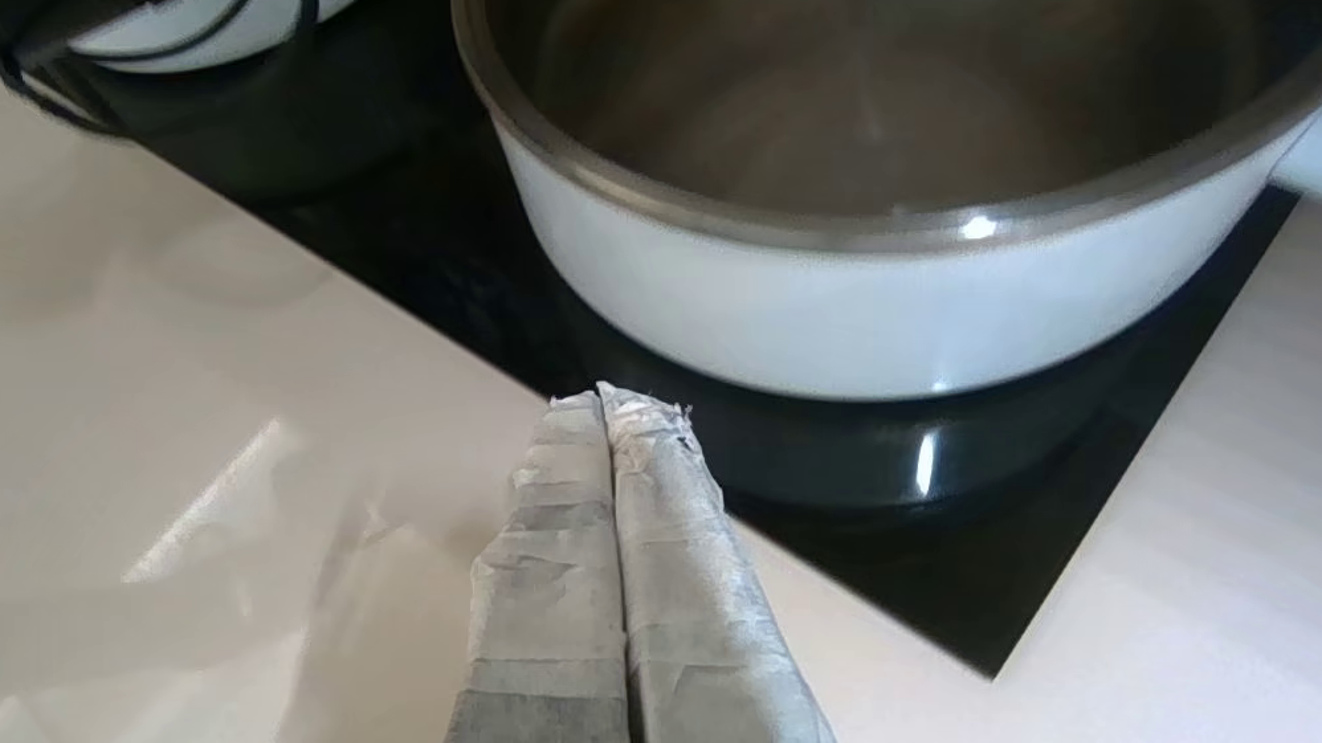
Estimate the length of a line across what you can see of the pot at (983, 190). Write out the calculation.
Actual size ~ 24.6 cm
Edge pixels: (518, 190), (1260, 190)
Apparent size = 1260 - 518 = 742 px
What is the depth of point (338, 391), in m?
0.411
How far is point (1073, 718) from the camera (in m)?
0.287
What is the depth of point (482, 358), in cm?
40.2
